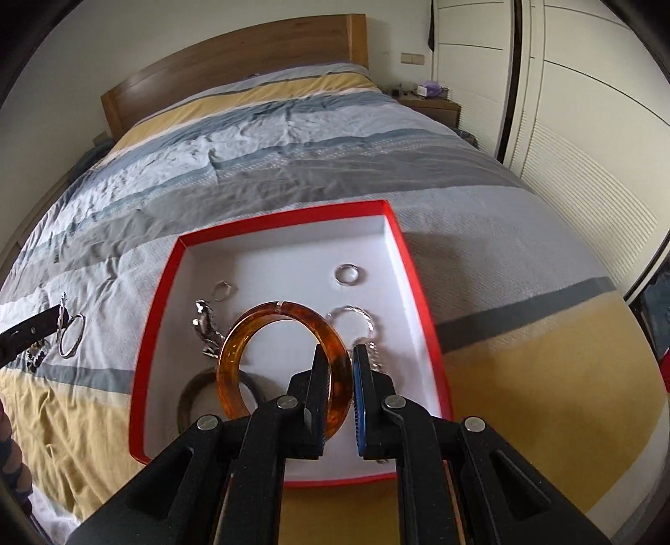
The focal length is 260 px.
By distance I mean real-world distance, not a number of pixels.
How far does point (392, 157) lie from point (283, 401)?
39.9cm

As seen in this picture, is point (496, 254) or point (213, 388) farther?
point (496, 254)

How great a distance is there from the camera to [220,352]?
12.7 centimetres

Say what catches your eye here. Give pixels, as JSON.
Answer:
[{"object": "amber bangle", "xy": [235, 356]}]

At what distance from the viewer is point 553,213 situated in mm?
277

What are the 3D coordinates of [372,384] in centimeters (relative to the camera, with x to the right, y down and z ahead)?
(1.1, 3.6, 9.0)

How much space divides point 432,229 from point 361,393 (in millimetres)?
207

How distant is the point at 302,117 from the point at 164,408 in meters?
0.741

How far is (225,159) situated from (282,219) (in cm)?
35.2

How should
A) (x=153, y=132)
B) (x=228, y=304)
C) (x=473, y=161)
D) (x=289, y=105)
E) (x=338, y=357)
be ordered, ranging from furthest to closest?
(x=153, y=132) > (x=289, y=105) > (x=473, y=161) > (x=228, y=304) > (x=338, y=357)

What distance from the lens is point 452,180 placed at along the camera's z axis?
1.025 ft

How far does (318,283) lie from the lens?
0.215 metres

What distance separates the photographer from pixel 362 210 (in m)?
0.221

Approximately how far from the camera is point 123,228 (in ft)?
1.074

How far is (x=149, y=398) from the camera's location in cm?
13.9

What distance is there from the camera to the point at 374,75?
1.284m

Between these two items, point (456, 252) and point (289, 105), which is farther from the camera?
point (289, 105)

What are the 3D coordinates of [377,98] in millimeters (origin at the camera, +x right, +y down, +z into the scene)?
(130, -670, 744)
